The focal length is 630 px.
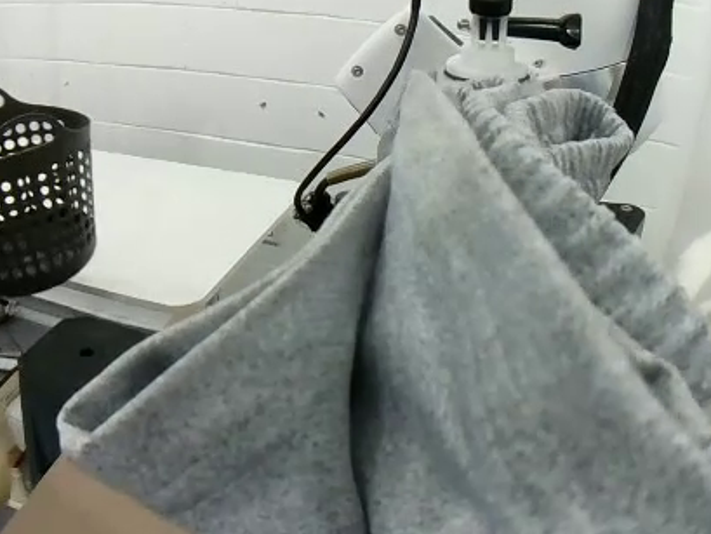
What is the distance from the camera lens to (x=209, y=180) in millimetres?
1318

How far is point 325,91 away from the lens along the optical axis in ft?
5.362

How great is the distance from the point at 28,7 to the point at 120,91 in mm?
444

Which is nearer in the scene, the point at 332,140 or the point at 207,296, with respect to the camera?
the point at 207,296

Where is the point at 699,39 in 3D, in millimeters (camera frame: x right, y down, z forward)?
(881, -572, 1362)

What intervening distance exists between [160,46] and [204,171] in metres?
0.564

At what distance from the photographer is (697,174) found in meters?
1.502

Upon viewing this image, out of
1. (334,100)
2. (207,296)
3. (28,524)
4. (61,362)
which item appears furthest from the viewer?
(334,100)

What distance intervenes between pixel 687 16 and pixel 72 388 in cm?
163.8

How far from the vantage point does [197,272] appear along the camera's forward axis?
0.967 metres

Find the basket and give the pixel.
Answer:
(16, 186)

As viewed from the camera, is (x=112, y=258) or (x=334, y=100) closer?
(x=112, y=258)

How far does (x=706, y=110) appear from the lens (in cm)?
143.3

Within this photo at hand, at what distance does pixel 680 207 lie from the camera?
1553 millimetres

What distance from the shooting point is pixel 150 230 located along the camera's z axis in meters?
1.079

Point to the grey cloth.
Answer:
(480, 390)

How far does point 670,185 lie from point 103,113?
65.14 inches

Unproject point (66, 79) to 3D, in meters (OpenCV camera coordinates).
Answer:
(-0.900, -0.577, 1.754)

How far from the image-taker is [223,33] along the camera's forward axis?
1.623m
